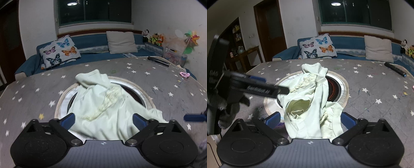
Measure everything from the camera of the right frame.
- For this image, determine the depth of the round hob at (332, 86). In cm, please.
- 34.8cm
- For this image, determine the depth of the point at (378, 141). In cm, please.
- 4.5cm
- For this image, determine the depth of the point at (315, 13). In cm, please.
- 160.9cm
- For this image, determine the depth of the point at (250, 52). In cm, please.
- 208.7cm
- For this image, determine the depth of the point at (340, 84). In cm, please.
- 35.1cm
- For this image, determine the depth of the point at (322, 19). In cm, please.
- 208.6cm
